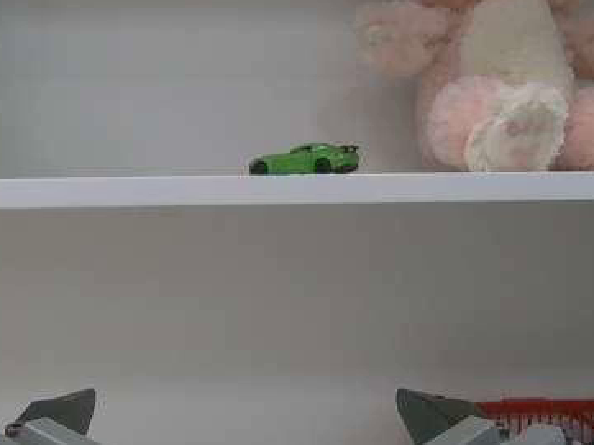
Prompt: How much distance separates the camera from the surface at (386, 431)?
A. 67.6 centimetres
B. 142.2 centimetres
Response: A.

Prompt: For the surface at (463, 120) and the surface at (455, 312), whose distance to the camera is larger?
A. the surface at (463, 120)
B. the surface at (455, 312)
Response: B.

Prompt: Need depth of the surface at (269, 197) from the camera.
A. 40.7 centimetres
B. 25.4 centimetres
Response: A.

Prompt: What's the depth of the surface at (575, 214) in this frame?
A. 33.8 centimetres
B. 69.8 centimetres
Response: B.

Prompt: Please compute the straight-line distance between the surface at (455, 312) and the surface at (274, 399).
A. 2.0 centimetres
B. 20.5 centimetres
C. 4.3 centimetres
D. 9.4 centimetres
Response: B.

